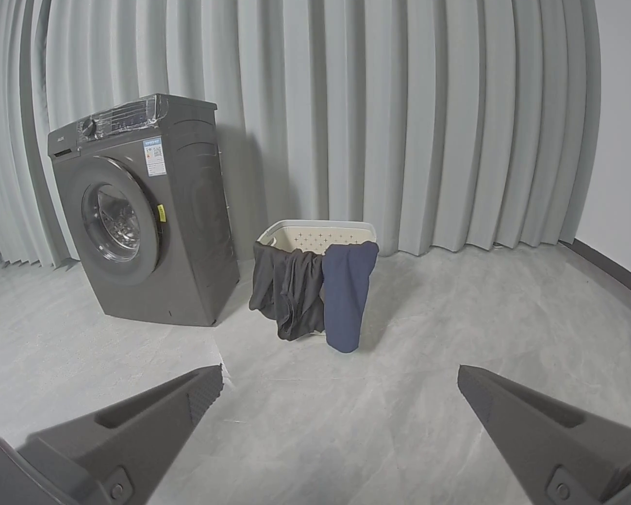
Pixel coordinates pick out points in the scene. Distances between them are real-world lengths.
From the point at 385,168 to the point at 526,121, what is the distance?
87.8cm

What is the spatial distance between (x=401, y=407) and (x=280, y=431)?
33.0 centimetres

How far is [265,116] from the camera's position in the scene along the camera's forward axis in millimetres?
1077

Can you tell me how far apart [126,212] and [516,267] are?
189.8cm

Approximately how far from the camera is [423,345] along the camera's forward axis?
802 mm

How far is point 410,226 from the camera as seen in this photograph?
4.321ft

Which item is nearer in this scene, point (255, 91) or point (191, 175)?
point (191, 175)

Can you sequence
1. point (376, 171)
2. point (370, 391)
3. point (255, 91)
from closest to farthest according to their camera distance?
point (370, 391), point (255, 91), point (376, 171)

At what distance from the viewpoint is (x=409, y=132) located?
3.701 ft

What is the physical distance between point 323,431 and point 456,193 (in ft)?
4.125

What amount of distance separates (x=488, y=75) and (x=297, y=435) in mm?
1713

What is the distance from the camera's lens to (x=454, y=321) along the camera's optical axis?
34.98 inches

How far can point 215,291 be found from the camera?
0.996 meters

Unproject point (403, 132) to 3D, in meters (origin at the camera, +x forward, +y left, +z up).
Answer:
(1.124, -0.429, 0.589)

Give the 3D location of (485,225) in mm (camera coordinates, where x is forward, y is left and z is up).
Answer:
(1288, -993, 152)

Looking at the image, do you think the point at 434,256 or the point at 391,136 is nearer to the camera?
the point at 391,136

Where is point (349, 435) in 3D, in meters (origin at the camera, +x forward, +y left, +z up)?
(0.557, -0.079, -0.463)

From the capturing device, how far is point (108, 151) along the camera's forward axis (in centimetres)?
64.9

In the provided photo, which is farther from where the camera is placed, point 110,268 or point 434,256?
point 434,256

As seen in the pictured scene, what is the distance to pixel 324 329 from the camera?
0.800 metres

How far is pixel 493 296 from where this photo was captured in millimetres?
982

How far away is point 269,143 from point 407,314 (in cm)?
98.6

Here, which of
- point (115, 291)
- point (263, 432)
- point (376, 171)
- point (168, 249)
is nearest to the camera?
point (263, 432)
